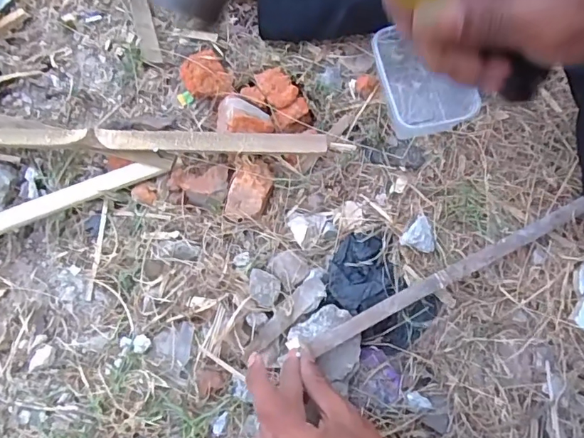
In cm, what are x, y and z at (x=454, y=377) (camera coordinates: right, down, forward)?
(14.1, 13.8, 41.0)

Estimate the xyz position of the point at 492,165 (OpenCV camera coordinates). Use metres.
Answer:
(0.192, -0.051, 0.452)

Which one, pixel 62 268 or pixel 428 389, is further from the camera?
pixel 62 268

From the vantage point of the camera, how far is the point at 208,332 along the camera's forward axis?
1.349ft

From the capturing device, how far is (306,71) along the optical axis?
1.587 feet

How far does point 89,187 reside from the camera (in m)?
0.444

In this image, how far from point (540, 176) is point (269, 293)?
0.906ft

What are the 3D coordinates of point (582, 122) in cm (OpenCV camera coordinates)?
(21.5, -7.2, 35.1)

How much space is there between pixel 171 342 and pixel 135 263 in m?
0.084

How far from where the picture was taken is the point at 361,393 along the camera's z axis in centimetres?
40.6

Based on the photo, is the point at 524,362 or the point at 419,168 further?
the point at 419,168

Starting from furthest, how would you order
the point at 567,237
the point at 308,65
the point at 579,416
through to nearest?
1. the point at 308,65
2. the point at 567,237
3. the point at 579,416

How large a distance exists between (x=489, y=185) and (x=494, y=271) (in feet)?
0.265

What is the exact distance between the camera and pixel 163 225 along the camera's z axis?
17.53 inches

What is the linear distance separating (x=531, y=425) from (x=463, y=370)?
0.215 feet

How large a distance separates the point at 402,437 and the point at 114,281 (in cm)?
29.1

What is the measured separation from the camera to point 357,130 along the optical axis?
47.2cm

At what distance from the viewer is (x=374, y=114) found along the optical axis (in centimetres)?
47.1

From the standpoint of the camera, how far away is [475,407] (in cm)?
40.4

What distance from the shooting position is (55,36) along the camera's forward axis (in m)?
0.545

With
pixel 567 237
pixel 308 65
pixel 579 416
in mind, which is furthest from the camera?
pixel 308 65

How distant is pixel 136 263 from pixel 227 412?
6.20 inches

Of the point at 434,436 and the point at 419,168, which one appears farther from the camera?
the point at 419,168
